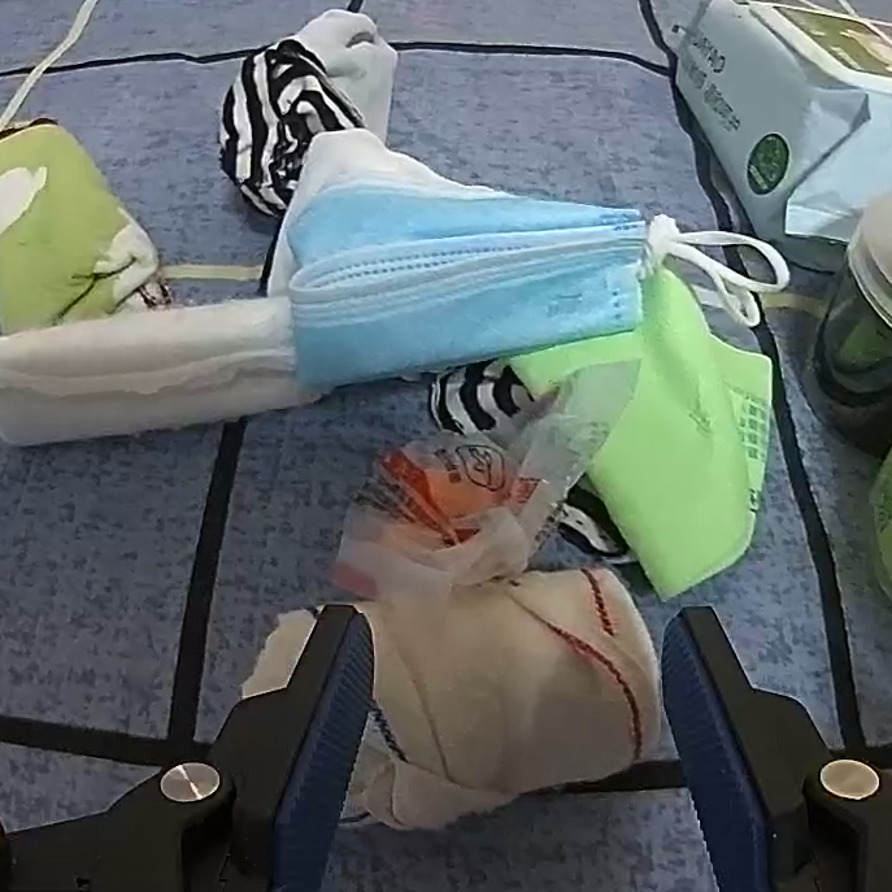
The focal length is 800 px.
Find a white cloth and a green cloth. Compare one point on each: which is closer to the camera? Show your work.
White cloth: pixel (504, 687), depth ≈ 13.8 cm
Green cloth: pixel (678, 470), depth ≈ 18.9 cm
Depths: 13.8 < 18.9
Closer: white cloth
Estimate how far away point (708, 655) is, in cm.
10.4
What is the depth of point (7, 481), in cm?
19.8
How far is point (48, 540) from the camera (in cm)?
18.9
